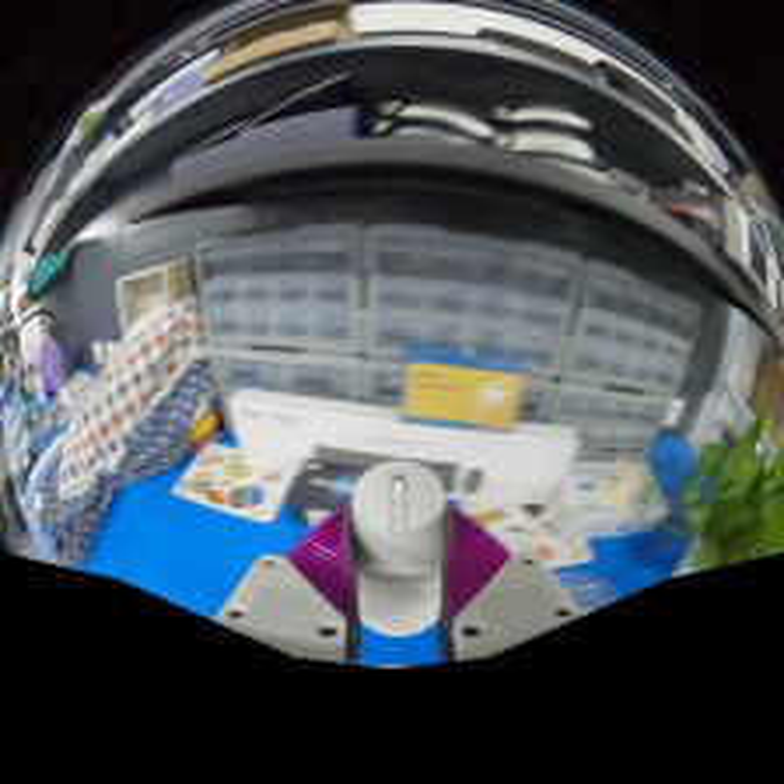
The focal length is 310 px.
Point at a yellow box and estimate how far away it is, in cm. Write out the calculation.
Position in the image: (460, 393)
Edges: (403, 381), (518, 395)
Size in the image = √((518 − 403)² + (395 − 381)²) = 116 px
Real size ≈ 14.3 cm
Depth = focal length × real size / size in the image = 310 × 14.3 / 116 = 38.2 cm
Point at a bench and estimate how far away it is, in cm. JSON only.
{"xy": [159, 533], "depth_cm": 33.0}
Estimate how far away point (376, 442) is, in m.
0.421
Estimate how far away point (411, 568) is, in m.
0.123
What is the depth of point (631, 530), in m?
0.352
